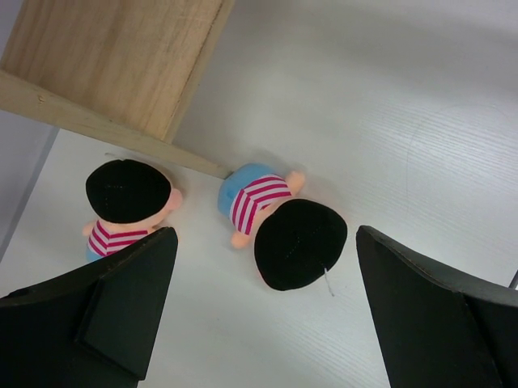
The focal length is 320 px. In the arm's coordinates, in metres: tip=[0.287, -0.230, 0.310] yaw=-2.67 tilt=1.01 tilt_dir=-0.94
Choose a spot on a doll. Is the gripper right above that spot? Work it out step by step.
Doll: pixel (299, 234)
Spot straight below the gripper: (315, 233)
Error right in the image ≈ -0.017 m
Error up in the image ≈ -0.002 m
Image right, in the arm's axes = (cos(yaw), sin(yaw)) = (cos(-2.67), sin(-2.67)) = (-0.891, -0.454)
Image up, in the arm's axes = (-sin(yaw), cos(yaw)) = (0.454, -0.891)
Move = error right × image right + error up × image up = -0.017 × (-0.891, -0.454) + (-0.002) × (0.454, -0.891) = (0.014, 0.010) m
Target = tip + move = (0.287, -0.230) + (0.014, 0.010) = (0.301, -0.220) m
Length of the move = √(0.014² + 0.010²) = 0.017 m
Lined up (within 0.02 m)? 0.017 < 0.02, so yes
